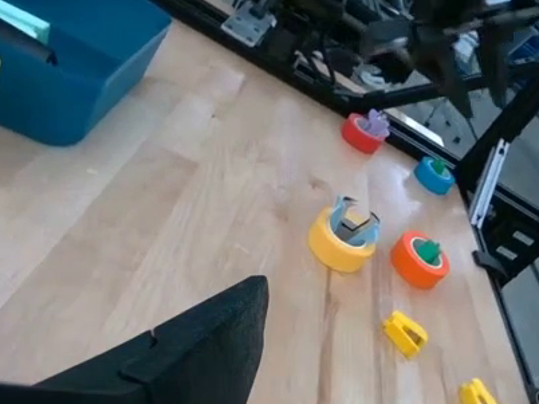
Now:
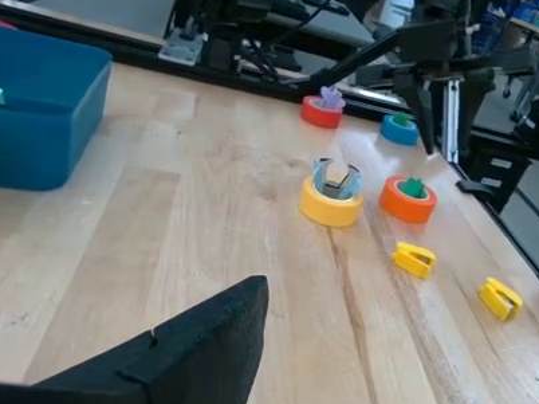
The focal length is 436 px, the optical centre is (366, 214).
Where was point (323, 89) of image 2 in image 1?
[372, 112]
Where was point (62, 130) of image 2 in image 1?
[90, 94]
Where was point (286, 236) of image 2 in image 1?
[283, 268]
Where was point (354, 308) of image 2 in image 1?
[327, 374]
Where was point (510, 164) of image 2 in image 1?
[531, 242]
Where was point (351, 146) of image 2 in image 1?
[380, 179]
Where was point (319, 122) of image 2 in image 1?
[357, 144]
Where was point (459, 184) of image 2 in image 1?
[475, 254]
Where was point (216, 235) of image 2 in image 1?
[212, 247]
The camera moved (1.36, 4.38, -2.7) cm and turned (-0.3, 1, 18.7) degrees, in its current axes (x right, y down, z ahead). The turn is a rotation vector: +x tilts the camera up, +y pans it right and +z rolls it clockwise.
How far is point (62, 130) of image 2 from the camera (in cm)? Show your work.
Match in image 1: (90, 94)
Lens distortion: small
Without the rotation = (90, 94) rotated by (0.3, -1, -18.7) degrees = (54, 187)
Parallax in y = 187 - 130 = 57 px
Pixels from centre = 187 - 214 = -27 px
Depth = (focal length * move down - pixels from centre * move ahead) / parallax = (436 * 4.38 - (-27) * (-2.7)) / 57 = (1909.68 - 72.9) / 57 = 1836.78 / 57 = 32.2 cm
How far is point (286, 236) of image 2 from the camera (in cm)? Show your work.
Match in image 1: (283, 268)
Lens distortion: small
Without the rotation = (283, 268) rotated by (0.3, -1, -18.7) degrees = (297, 291)
Parallax in y = 291 - 236 = 55 px
Pixels from centre = 291 - 214 = 77 px
Depth = (focal length * move down - pixels from centre * move ahead) / parallax = (436 * 4.38 - 77 * (-2.7)) / 55 = (1909.68 - (-207.9)) / 55 = 2117.58 / 55 = 38.5 cm
